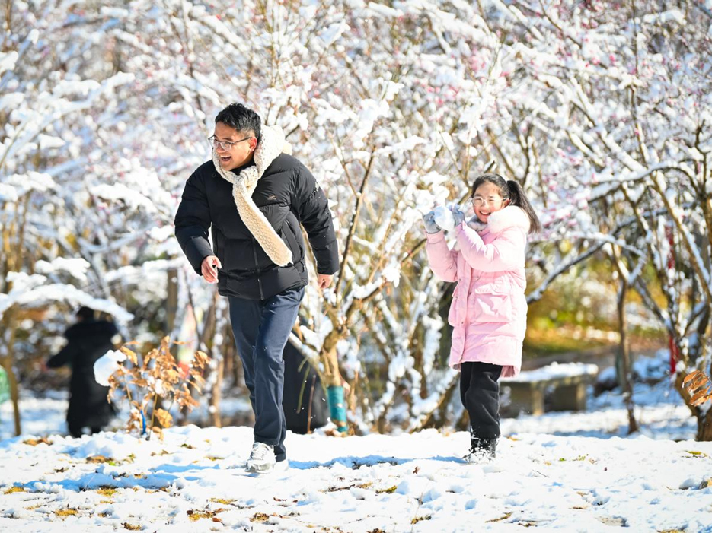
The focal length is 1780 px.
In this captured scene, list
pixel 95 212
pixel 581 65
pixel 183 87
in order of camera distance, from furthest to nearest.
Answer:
1. pixel 95 212
2. pixel 183 87
3. pixel 581 65

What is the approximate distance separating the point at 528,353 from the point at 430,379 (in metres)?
19.9

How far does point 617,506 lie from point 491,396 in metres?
1.53

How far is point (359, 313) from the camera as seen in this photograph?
43.0 feet

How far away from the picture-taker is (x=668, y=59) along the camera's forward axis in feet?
42.1

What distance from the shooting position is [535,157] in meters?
14.9

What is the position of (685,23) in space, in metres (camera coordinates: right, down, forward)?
(2.36, -1.74, 12.72)

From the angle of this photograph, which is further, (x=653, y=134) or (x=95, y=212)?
(x=95, y=212)

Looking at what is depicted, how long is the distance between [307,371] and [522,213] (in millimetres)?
4224

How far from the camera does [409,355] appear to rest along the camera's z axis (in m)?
14.0

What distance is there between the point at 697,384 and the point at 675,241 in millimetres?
7751

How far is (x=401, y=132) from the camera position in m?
14.3

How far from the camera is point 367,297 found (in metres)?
11.7

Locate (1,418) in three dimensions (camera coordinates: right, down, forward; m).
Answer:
(-5.31, 2.28, 26.61)

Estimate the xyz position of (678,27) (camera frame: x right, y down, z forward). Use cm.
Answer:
(233, -173, 1291)

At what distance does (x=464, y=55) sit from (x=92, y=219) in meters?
10.5

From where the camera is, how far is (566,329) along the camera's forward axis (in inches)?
1528

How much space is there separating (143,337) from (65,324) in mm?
2345

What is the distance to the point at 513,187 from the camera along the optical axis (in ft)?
27.3

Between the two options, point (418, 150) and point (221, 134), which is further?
point (418, 150)

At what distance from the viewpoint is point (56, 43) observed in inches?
846

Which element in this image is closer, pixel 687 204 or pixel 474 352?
pixel 474 352

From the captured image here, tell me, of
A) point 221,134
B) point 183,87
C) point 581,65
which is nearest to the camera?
point 221,134
